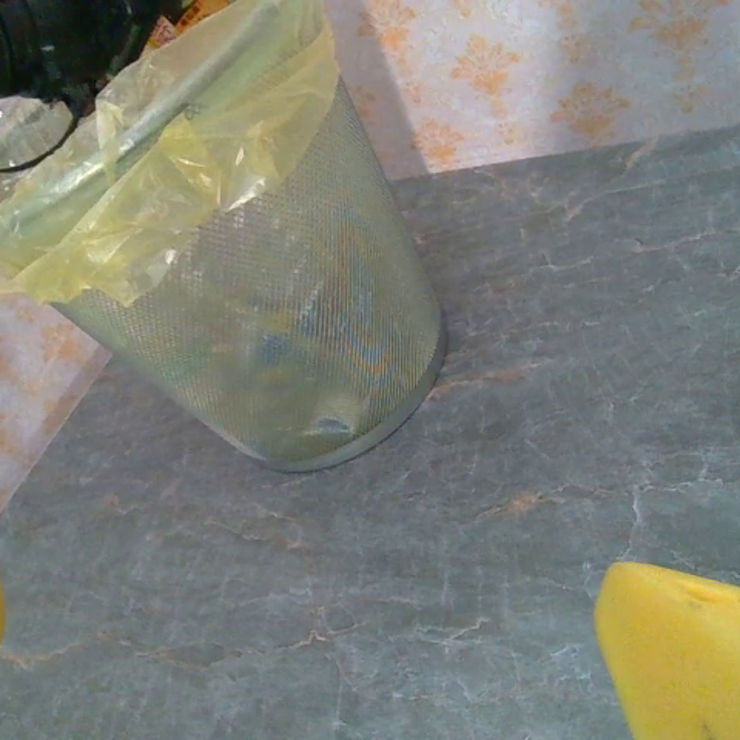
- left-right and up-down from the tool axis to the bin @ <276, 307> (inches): left 0.5, down 1.7
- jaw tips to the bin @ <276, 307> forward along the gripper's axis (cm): 24.3
